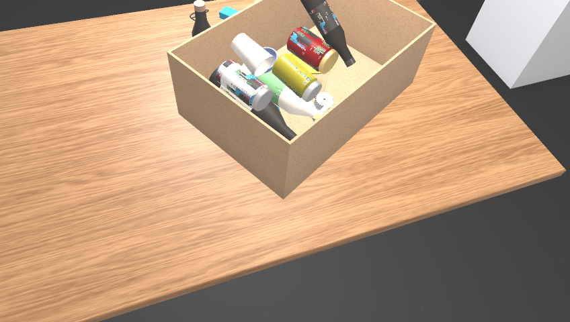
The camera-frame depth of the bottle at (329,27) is 1.21 metres.
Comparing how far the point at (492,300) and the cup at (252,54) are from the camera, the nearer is the cup at (252,54).
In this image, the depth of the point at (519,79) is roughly 2.32 metres.
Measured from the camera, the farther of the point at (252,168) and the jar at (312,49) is the jar at (312,49).
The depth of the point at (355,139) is 1.20 metres.
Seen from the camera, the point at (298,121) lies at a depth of 1.23 metres.
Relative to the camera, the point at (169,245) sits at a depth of 0.98 metres.
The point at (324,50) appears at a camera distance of 1.25 metres.
